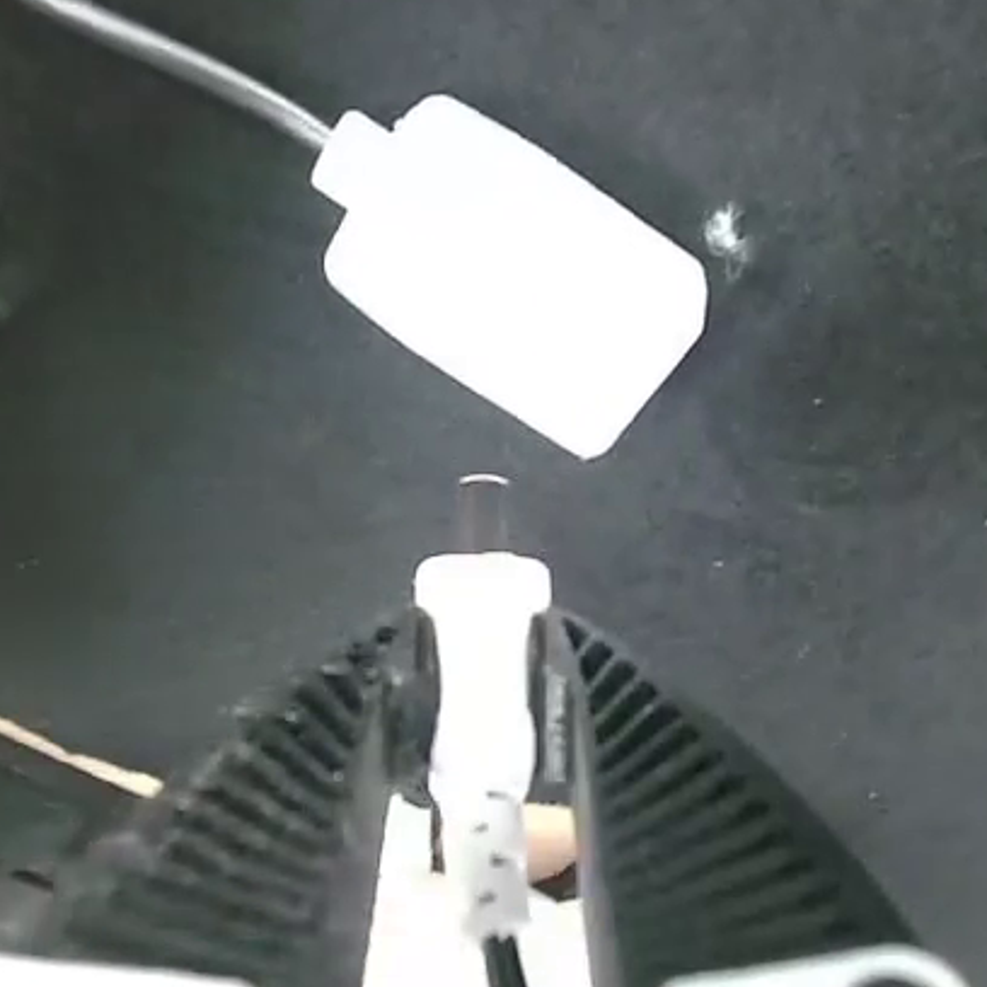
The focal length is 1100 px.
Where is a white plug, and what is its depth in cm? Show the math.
Location: (477, 250)
Edges: (328, 146), (665, 381)
Span in the image = sqrt((665 - 328)^2 + (381 - 146)^2) = 411 px
Physical span: about 5.7 cm
Distance = focal length * physical span / span in the image = 1100 * 5.7 / 411 = 15.3 cm
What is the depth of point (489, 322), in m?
0.15
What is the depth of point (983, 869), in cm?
24.1
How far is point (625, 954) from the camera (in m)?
0.08
